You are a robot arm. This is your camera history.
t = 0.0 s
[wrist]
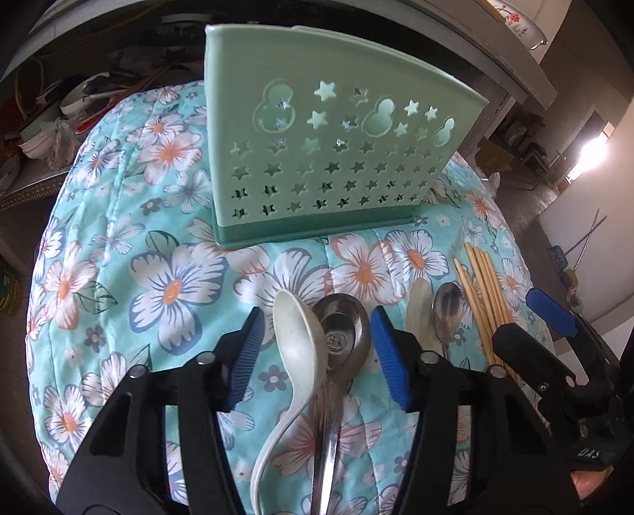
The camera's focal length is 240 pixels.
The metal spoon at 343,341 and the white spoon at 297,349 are 41 mm apart.
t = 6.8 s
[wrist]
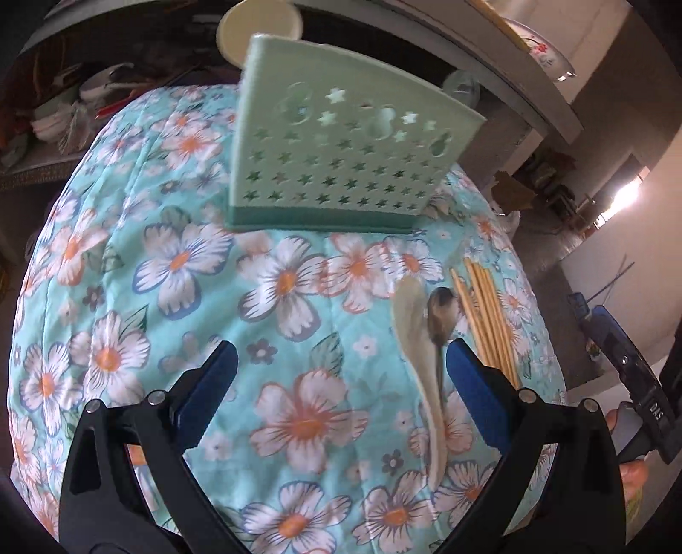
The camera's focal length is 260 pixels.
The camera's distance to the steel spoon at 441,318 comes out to 212 mm.
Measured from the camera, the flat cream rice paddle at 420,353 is 189 mm away.
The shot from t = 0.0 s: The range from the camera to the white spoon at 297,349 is 115 mm.
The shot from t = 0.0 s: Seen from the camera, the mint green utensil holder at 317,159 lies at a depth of 136 mm.
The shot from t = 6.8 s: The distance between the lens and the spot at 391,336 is 190 mm.
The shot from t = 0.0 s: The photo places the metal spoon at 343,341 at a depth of 146 mm.
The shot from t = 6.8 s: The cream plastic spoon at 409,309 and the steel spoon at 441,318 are 33 mm apart.
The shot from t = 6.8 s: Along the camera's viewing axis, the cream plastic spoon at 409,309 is 207 mm out.
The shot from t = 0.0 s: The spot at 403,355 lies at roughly 78 mm from the camera.
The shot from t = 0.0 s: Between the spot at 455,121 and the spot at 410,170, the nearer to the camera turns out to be the spot at 455,121.
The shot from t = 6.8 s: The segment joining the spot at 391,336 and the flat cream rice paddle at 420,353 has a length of 28 mm.
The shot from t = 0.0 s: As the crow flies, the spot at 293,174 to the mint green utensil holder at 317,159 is 17 mm.
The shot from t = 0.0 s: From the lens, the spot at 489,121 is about 426 mm away.
